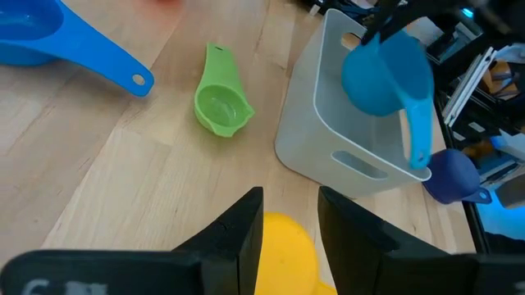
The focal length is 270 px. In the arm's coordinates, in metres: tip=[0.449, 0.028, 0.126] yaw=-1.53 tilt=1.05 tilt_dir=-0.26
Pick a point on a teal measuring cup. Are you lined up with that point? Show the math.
Teal measuring cup: pixel (387, 77)
Where the gripper would land if lowered straight down: (202, 261)
Gap right in the image ≈ 0.122 m
Gap up in the image ≈ 0.154 m
Image right, in the arm's axes = (cos(yaw), sin(yaw)) = (cos(-1.53), sin(-1.53)) = (0.041, -0.999)
Image up, in the arm's axes = (-sin(yaw), cos(yaw)) = (0.999, 0.041)
Move = gap right × image right + gap up × image up = 0.122 × (0.041, -0.999) + 0.154 × (0.999, 0.041) = (0.159, -0.116) m
Goal = tip + move = (0.449, 0.028) + (0.159, -0.116) = (0.608, -0.088) m
Length of the move = √(0.159² + (-0.116)²) = 0.197 m
Lined up (within 0.02 m)? 0.197 ≥ 0.02, so no
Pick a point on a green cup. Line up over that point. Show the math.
Green cup: pixel (225, 111)
Where the gripper would land if lowered straight down: (202, 261)
Gap right in the image ≈ -0.002 m
Gap up in the image ≈ 0.138 m
Image right, in the arm's axes = (cos(yaw), sin(yaw)) = (cos(-1.53), sin(-1.53)) = (0.041, -0.999)
Image up, in the arm's axes = (-sin(yaw), cos(yaw)) = (0.999, 0.041)
Move = gap right × image right + gap up × image up = -0.002 × (0.041, -0.999) + 0.138 × (0.999, 0.041) = (0.138, 0.008) m
Goal = tip + move = (0.449, 0.028) + (0.138, 0.008) = (0.587, 0.036) m
Length of the move = √(0.138² + 0.008²) = 0.138 m
Lined up already (within 0.02 m)? 0.138 ≥ 0.02, so no
